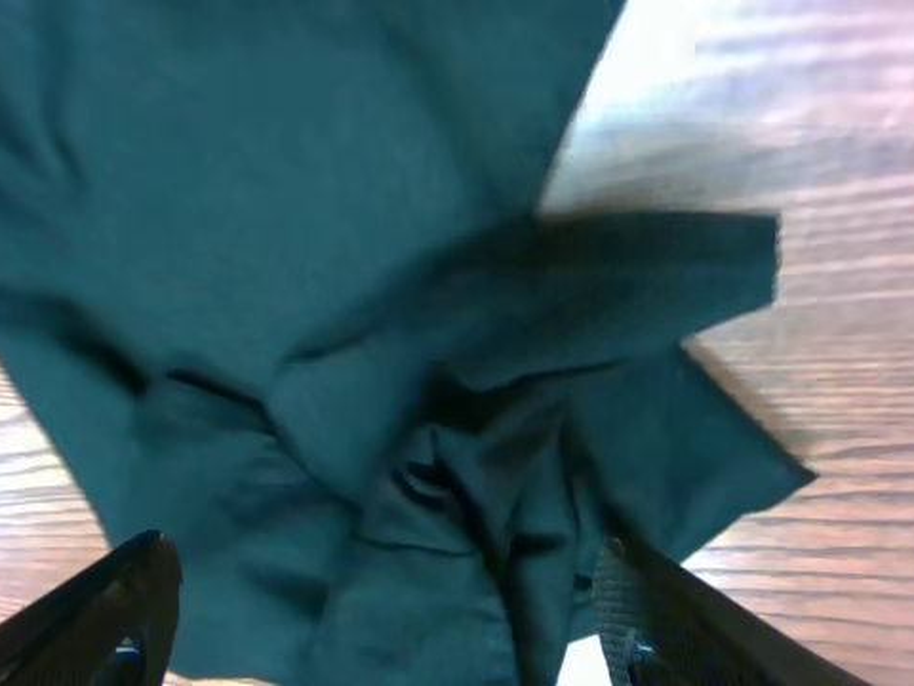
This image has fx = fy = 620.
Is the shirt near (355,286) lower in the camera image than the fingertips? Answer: no
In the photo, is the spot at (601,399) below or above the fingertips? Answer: above
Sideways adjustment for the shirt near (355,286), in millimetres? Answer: left: 11 millimetres
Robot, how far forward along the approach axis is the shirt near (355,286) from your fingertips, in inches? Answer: approx. 5.3 inches
